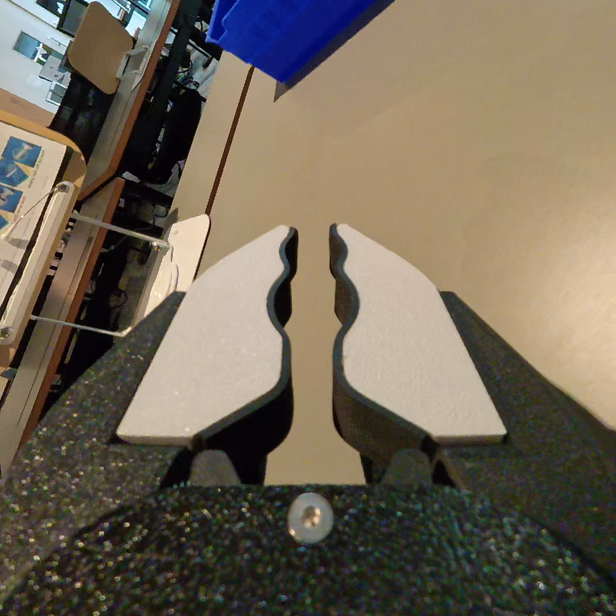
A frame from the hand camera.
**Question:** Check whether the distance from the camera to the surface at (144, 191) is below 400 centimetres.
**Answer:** Yes.

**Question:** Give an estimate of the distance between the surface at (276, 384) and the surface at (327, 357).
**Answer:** 20.9 centimetres.

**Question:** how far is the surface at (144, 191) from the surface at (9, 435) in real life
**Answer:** 123.2 centimetres.

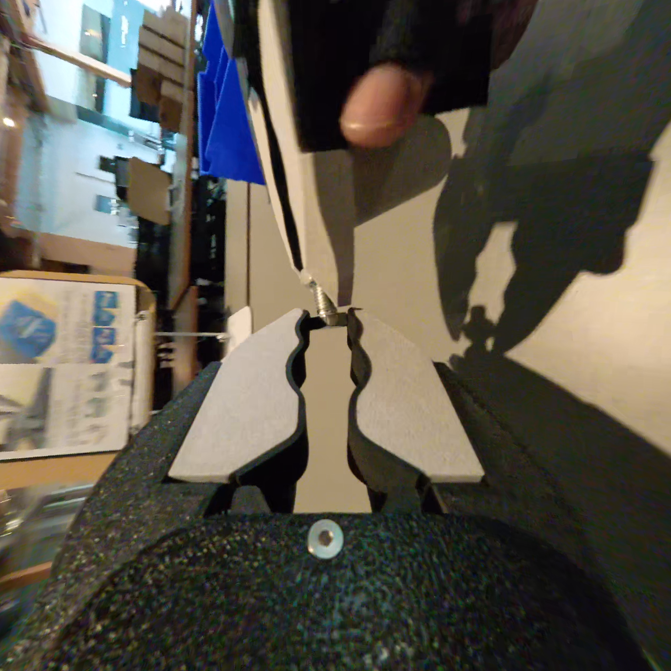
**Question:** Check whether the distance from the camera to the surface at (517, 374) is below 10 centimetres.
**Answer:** No.

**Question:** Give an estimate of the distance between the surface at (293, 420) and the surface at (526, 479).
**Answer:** 5.4 centimetres.

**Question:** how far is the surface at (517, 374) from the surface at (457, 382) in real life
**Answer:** 8.8 centimetres.

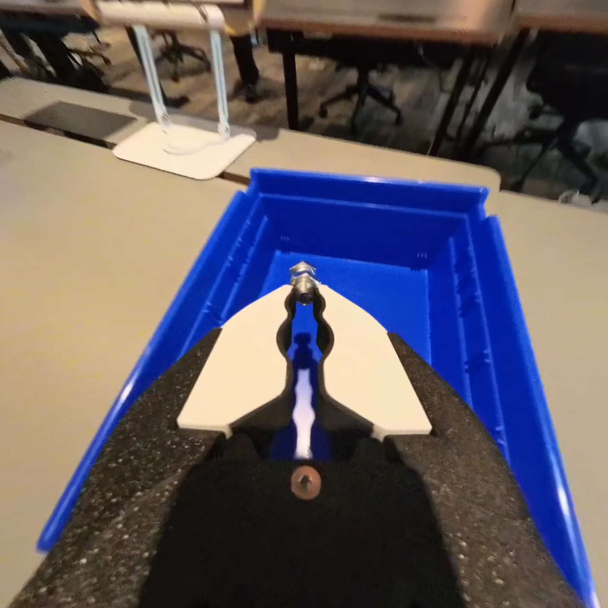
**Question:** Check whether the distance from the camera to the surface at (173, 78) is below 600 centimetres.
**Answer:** Yes.

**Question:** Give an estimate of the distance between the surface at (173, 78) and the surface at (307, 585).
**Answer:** 386.6 centimetres.

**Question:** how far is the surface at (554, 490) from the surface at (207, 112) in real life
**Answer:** 293.6 centimetres.

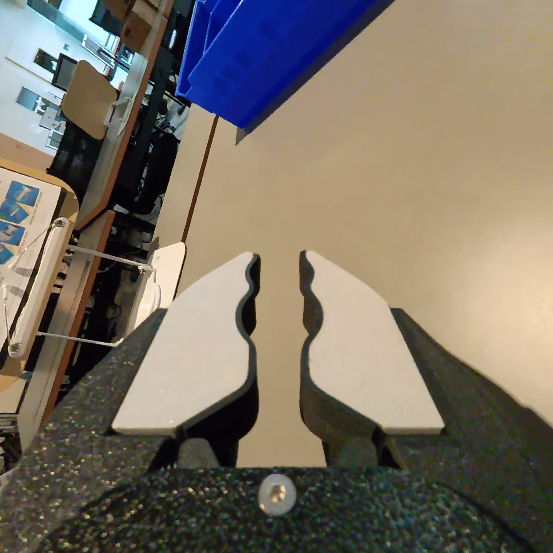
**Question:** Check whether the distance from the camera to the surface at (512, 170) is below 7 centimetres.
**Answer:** No.

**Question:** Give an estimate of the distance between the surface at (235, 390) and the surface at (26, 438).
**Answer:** 203.9 centimetres.

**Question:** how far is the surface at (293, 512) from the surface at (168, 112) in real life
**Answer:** 524.5 centimetres.

